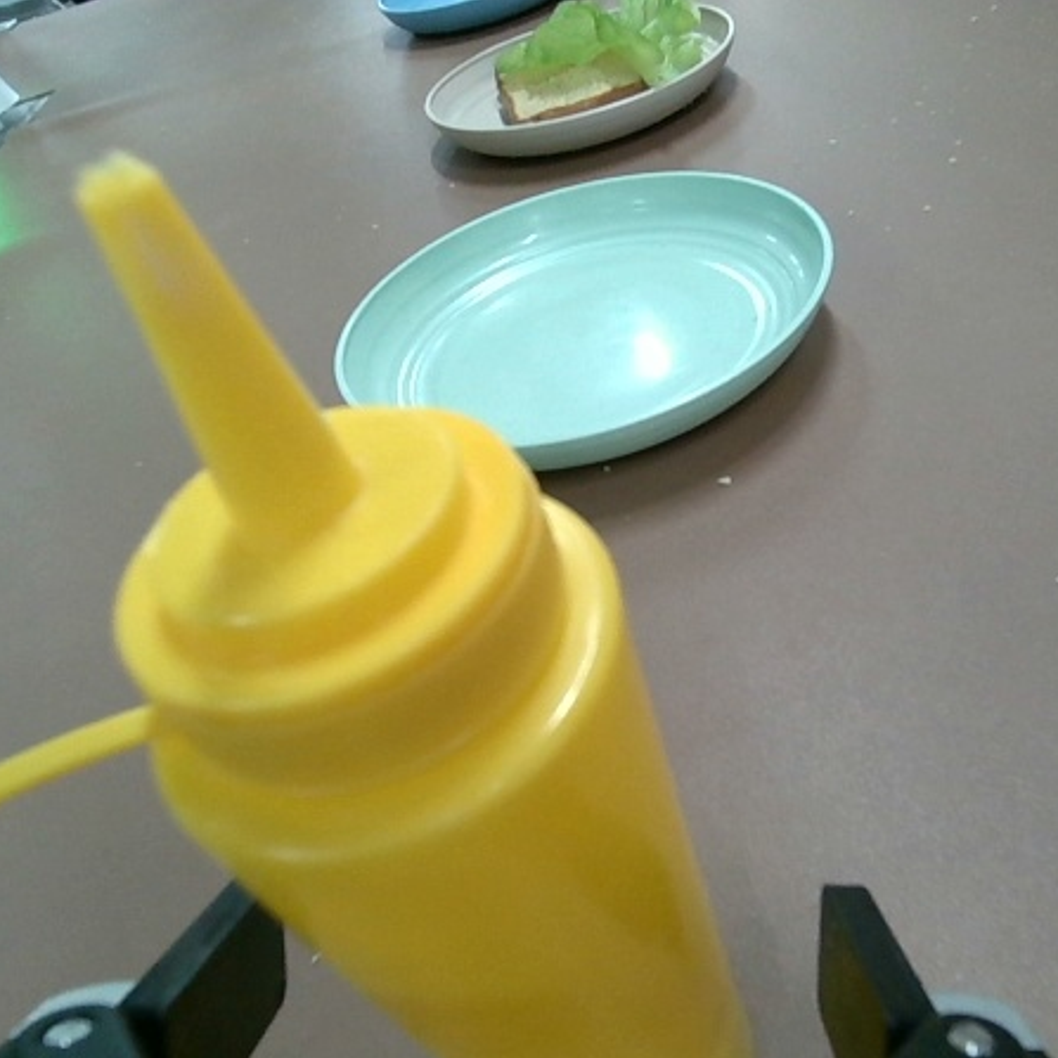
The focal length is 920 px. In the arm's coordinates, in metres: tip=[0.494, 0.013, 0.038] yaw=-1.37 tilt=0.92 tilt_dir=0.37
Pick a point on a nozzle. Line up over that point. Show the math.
Nozzle: at (271, 453)
Spot straight below the gripper: (616, 990)
Error right in the image ~ 0.011 m, after correcting for the viewing angle (in raw pixels, the point is left of the landing spot)
Error up in the image ~ -0.018 m, after correcting for the viewing angle (in raw pixels, the point is above the landing spot)
Image right, in the arm's axes = (cos(yaw), sin(yaw)) = (cos(-1.37), sin(-1.37)) = (0.199, -0.980)
Image up, in the arm's axes = (-sin(yaw), cos(yaw)) = (0.980, 0.199)
Move = error right * image right + error up * image up = 0.011 * (0.199, -0.980) + (-0.018) * (0.980, 0.199) = (-0.015, -0.014) m
New position = tip + move = (0.494, 0.013) + (-0.015, -0.014) = (0.479, -0.001) m
Distance to move = sqrt((-0.015)**2 + (-0.014)**2) = 0.021 m
Lined up before moving (within 0.02 m)? 0.021 >= 0.02, so no
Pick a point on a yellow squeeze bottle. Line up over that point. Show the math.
Yellow squeeze bottle: at (370, 635)
Spot straight below the gripper: (616, 990)
Error right in the image ~ 0.016 m, after correcting for the viewing angle (in raw pixels, the point is left of the landing spot)
Error up in the image ~ -0.029 m, after correcting for the viewing angle (in raw pixels, the point is above the landing spot)
Image right, in the arm's axes = (cos(yaw), sin(yaw)) = (cos(-1.37), sin(-1.37)) = (0.199, -0.980)
Image up, in the arm's axes = (-sin(yaw), cos(yaw)) = (0.980, 0.199)
Move = error right * image right + error up * image up = 0.016 * (0.199, -0.980) + (-0.029) * (0.980, 0.199) = (-0.025, -0.021) m
New position = tip + move = (0.494, 0.013) + (-0.025, -0.021) = (0.469, -0.008) m
Distance to move = sqrt((-0.025)**2 + (-0.021)**2) = 0.033 m
Lined up before moving (within 0.02 m)? 0.033 >= 0.02, so no
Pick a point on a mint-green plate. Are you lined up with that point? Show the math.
Mint-green plate: at (597, 315)
Spot straight below the gripper: (616, 990)
Error right in the image ~ -0.003 m
Error up in the image ~ 0.270 m
Image right, in the arm's axes = (cos(yaw), sin(yaw)) = (cos(-1.37), sin(-1.37)) = (0.199, -0.980)
Image up, in the arm's axes = (-sin(yaw), cos(yaw)) = (0.980, 0.199)
Move = error right * image right + error up * image up = -0.003 * (0.199, -0.980) + 0.270 * (0.980, 0.199) = (0.264, 0.057) m
New position = tip + move = (0.494, 0.013) + (0.264, 0.057) = (0.758, 0.070) m
Distance to move = sqrt(0.264**2 + 0.057**2) = 0.270 m
Lined up (within 0.02 m)? 0.270 >= 0.02, so no
